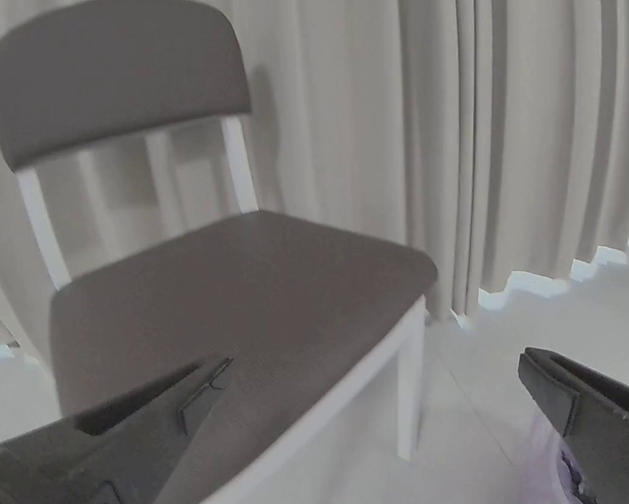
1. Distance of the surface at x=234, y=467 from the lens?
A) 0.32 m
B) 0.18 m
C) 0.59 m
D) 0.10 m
B) 0.18 m
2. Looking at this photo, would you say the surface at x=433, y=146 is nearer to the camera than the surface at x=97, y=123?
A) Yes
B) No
B) No
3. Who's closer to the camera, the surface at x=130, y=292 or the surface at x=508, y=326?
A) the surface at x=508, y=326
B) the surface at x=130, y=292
B) the surface at x=130, y=292
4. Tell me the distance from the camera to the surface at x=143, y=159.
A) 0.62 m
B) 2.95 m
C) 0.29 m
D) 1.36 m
A) 0.62 m
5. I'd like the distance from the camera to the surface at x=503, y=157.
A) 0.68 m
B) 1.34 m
A) 0.68 m
